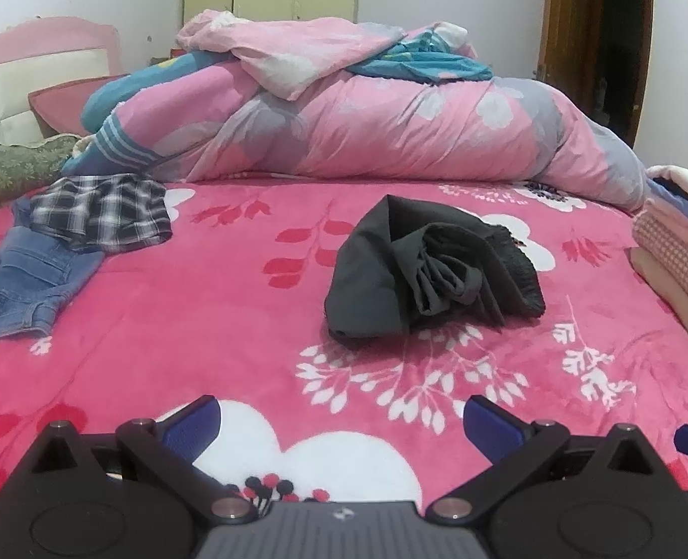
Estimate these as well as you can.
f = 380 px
In the real scene, the pink floral blanket at <148, 328> and the rumpled quilt at <388, 117> are separated by 559 mm, point to point.
The front-to-back separation from the spot at <358, 333> back to the spot at <110, 291> is 61 mm.
The distance separating the spot at <498, 302> and the spot at <303, 235> is roughly 284 mm.
The z-distance from the camera to the pink floral blanket at <148, 328> is 326 mm.
